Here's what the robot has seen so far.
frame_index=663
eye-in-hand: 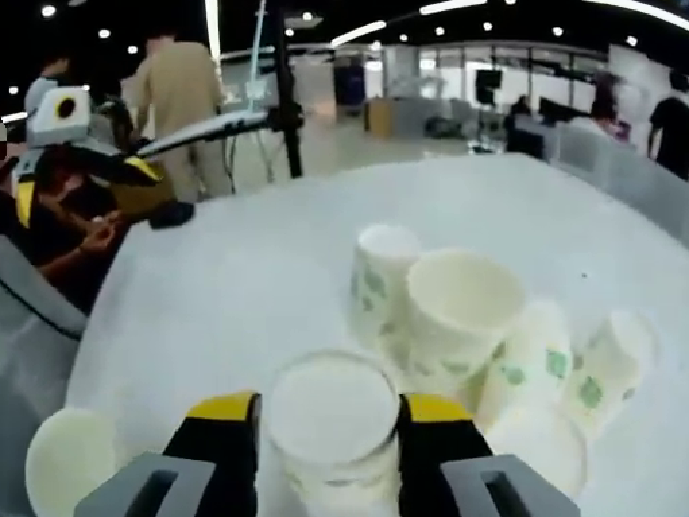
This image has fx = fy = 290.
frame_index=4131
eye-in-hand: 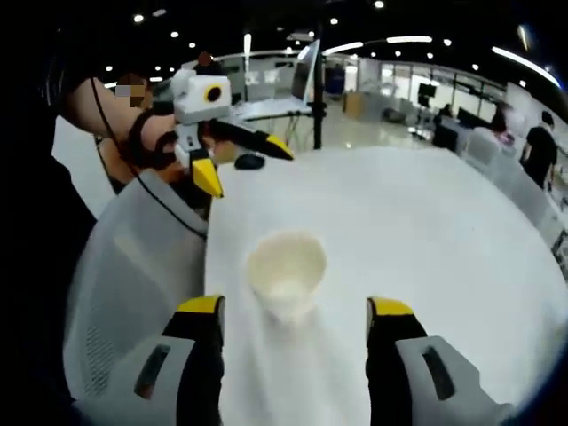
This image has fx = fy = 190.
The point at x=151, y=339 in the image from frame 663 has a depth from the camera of 8.9 inches.
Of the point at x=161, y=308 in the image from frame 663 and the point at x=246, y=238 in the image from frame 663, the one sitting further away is the point at x=246, y=238 in the image from frame 663.
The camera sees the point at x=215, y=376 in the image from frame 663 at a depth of 7.7 inches.
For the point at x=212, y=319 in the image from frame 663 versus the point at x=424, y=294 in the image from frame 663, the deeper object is the point at x=212, y=319 in the image from frame 663.
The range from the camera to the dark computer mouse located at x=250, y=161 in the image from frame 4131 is 21.0 inches.
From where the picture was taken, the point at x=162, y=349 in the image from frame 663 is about 8.5 inches away.
